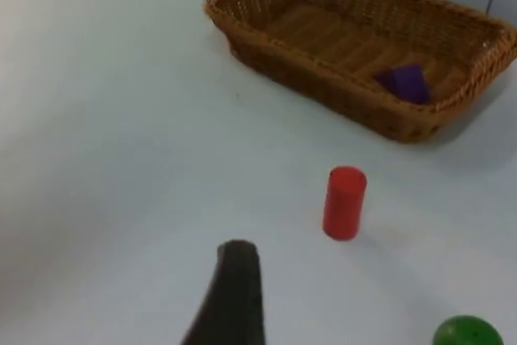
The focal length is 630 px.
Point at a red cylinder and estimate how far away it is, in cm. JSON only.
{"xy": [346, 190], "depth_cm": 47.7}
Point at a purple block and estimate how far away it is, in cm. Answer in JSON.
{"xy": [405, 81], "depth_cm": 63.6}
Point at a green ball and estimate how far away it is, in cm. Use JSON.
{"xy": [460, 330], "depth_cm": 41.1}
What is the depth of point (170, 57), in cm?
72.9
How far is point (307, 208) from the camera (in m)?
0.545
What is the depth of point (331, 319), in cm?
46.2
